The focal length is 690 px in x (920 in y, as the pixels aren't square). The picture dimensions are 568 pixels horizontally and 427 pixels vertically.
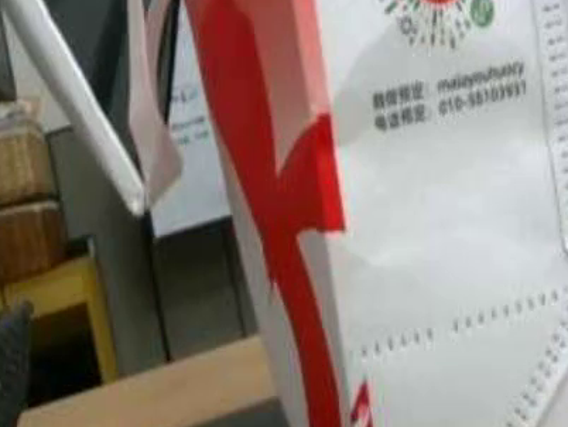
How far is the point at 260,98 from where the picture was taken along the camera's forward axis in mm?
288

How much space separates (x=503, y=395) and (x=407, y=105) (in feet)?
0.278

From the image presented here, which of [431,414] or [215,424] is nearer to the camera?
[431,414]

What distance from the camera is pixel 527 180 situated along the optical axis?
0.826ft

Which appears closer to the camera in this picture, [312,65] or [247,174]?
[312,65]

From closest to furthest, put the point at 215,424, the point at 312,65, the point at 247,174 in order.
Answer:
the point at 312,65 < the point at 247,174 < the point at 215,424

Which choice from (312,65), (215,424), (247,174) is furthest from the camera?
(215,424)

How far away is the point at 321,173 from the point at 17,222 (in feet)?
6.864

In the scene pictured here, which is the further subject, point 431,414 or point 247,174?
point 247,174

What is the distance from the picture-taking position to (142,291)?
267.5cm

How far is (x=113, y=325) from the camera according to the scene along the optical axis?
2.659m

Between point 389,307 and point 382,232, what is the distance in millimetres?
20

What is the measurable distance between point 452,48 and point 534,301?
0.074 metres

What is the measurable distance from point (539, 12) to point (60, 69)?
2.612 feet

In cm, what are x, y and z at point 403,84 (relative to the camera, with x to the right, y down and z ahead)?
(4.1, -3.3, 24.6)

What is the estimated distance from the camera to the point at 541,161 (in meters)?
0.253

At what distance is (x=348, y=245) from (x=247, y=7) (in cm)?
8.8

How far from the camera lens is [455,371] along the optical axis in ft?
0.807

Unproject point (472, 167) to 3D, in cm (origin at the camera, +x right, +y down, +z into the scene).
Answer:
(6.6, -1.2, 24.9)

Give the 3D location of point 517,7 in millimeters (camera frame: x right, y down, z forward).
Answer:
(81, -53, 251)

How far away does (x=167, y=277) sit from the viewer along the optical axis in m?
2.679

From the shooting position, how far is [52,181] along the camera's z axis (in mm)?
2392

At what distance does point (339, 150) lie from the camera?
0.799 ft
